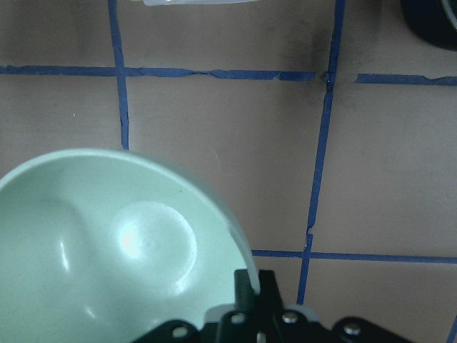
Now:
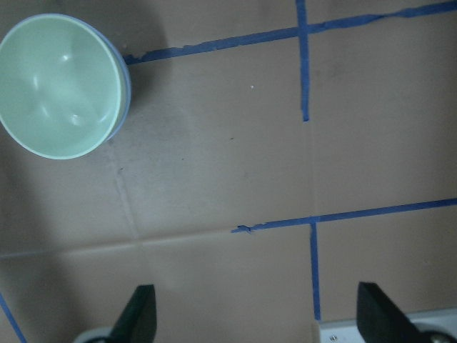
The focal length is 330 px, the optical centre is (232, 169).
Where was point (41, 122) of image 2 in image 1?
out of view
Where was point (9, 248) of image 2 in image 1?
out of view
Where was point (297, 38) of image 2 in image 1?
[114, 78]
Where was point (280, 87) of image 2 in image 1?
[100, 120]
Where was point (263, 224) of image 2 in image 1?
hidden
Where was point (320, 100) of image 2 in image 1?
[138, 138]
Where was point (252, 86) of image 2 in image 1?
[74, 114]
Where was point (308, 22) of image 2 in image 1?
[125, 65]
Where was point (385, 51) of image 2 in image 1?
[198, 104]
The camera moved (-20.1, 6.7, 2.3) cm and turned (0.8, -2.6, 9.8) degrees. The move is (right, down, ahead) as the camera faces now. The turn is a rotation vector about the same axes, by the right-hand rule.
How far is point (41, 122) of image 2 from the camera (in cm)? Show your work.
In image 1: out of view, so can't triangulate
Depth ~ 36.5 cm
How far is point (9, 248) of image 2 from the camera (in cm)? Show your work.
In image 1: out of view, so can't triangulate
Depth ~ 47.0 cm
